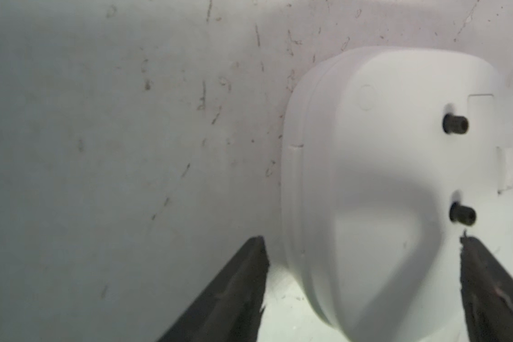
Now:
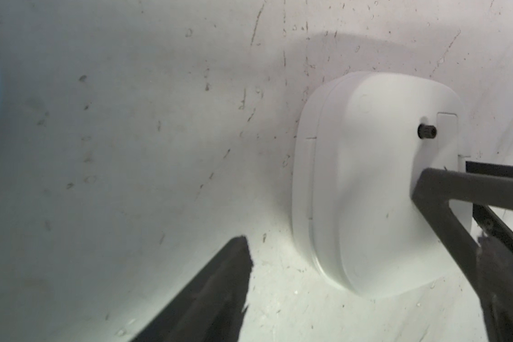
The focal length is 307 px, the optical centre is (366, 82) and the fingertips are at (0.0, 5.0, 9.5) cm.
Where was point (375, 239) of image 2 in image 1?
[390, 275]
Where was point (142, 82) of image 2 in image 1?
[46, 89]
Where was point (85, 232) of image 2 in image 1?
out of view
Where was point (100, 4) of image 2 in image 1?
out of view
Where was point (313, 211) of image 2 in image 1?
[304, 243]
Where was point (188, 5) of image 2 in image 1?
out of view
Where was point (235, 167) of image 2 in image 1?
[200, 185]
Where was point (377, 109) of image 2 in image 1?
[384, 102]
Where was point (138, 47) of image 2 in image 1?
[33, 39]
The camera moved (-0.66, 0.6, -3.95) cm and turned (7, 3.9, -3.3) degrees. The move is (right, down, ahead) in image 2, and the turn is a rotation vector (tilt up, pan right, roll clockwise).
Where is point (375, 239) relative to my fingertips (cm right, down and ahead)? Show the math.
Same point in image 1: (390, 275)
Lens distortion: small
Corrected for the turn = (390, 275) rotated by (-7, -3.9, 3.3) degrees = (357, 332)
Parallax in y = 332 - 239 = 93 px
Pixels from centre = 332 - 82 = 250 px
Depth = (focal length · move down - pixels from centre · move ahead) / parallax = (307 · 0.6 - 250 · (-3.95)) / 93 = (184.2 - (-987.5)) / 93 = 1171.7 / 93 = 12.6 cm
Right of the camera ≈ 0.4 cm
Down from the camera ≈ 6.0 cm
Offset = (right, down, depth) - fingertips = (0.4, 6.0, 12.6) - (0.0, 5.0, 9.5) = (0.4, 1.0, 3.1) cm
Between the fingers? no
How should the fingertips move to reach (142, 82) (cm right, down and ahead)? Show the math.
Same point in image 1: (46, 89)
Lens distortion: small
Corrected for the turn = (46, 89) rotated by (-7, -3.9, 3.3) degrees = (-4, 108)
Parallax in x = -4 - 142 = -146 px
Pixels from centre = -4 - 366 = -370 px
Depth = (focal length · move right - pixels from centre · move ahead) / parallax = (307 · (-0.66) - (-370) · (-3.95)) / (-146) = (-202.62 - 1461.5) / (-146) = -1664.12 / (-146) = 11.4 cm
Right of the camera = (x - centre x) · depth / focal length = (142 - 366) · 11.4 / 307 = -8.3 cm
Down from the camera = (y - centre y) · depth / focal length = (82 - 82) · 11.4 / 307 = 0.0 cm
Offset = (right, down, depth) - fingertips = (-8.3, 0.0, 11.4) - (0.0, 5.0, 9.5) = (-8.3, -5.0, 1.9) cm
Between the fingers? no
